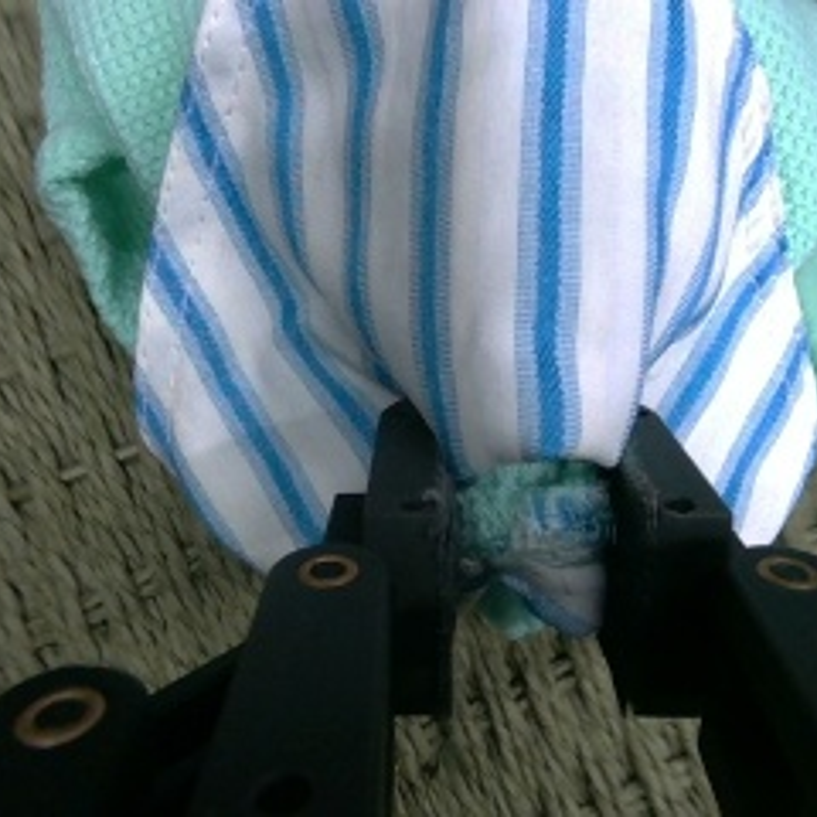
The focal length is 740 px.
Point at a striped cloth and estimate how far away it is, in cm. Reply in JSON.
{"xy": [471, 226], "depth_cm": 7.9}
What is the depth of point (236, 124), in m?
0.096
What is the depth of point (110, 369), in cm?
15.2
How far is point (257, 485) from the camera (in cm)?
10.5
